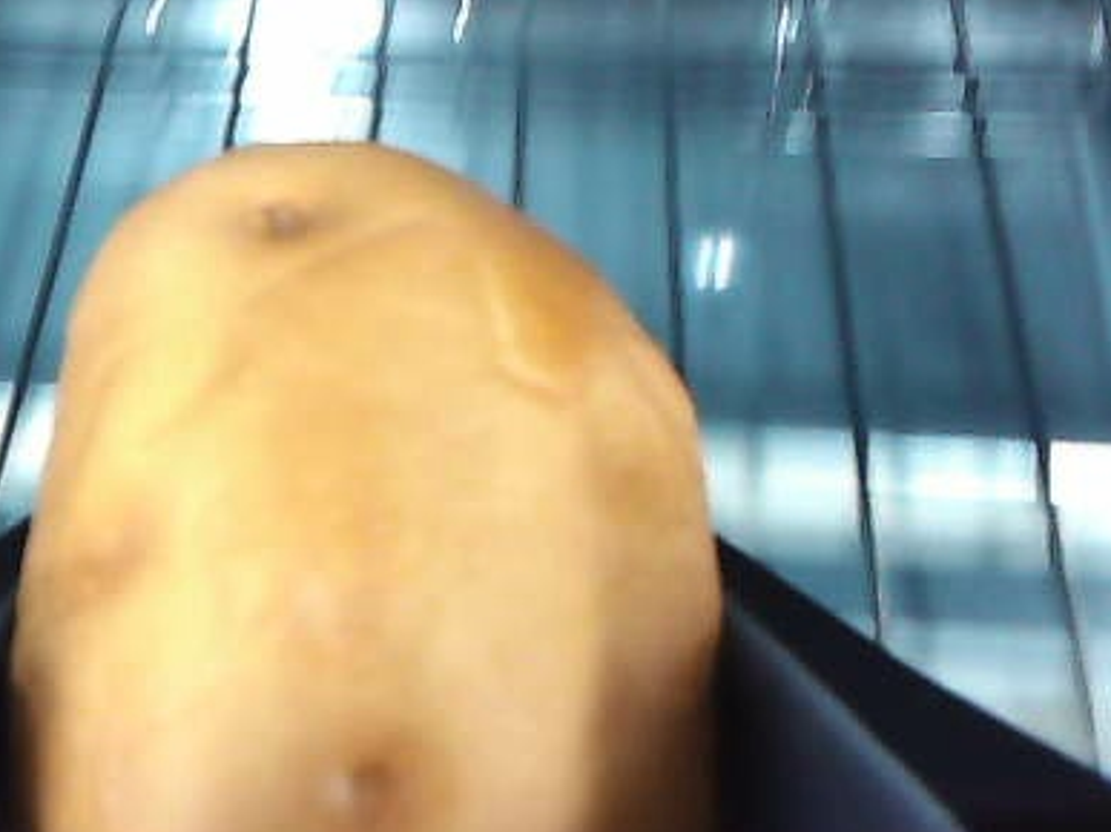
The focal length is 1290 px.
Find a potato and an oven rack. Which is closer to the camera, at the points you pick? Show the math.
Potato: at (371, 566), depth ≈ 8.5 cm
Oven rack: at (297, 35), depth ≈ 30.3 cm
Compare the depths: 8.5 < 30.3
Closer: potato
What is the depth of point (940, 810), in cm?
8.1
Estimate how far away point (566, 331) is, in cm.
9.9
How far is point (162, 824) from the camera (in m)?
0.079
